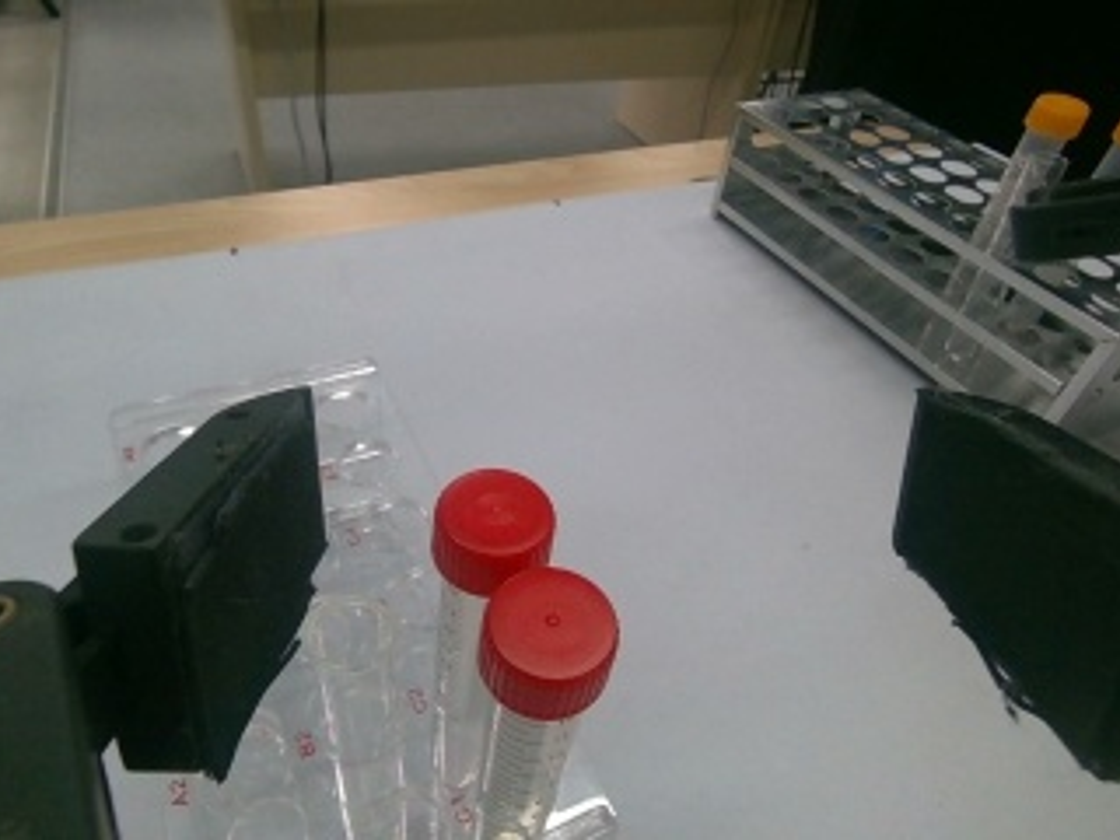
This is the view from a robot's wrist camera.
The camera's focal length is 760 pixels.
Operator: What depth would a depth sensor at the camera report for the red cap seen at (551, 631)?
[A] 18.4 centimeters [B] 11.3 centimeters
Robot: B
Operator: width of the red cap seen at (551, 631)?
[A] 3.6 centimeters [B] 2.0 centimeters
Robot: B
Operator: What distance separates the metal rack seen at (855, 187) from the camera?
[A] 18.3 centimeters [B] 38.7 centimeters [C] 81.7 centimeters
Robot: B
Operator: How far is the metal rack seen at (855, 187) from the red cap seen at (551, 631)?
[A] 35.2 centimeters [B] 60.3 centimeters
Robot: A
